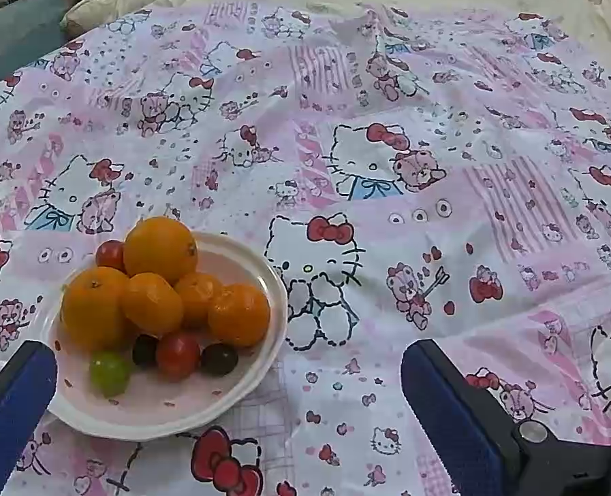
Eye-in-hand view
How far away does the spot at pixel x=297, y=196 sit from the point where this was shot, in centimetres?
I'd say 39.5 centimetres.
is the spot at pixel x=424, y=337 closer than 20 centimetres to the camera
No.
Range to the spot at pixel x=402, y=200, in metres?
Estimated at 0.378 metres.
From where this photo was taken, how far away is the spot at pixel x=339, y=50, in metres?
About 0.573 metres.
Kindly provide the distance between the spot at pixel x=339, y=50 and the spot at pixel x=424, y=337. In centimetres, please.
Estimated: 45.3 centimetres.
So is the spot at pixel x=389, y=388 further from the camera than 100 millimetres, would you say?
Yes.
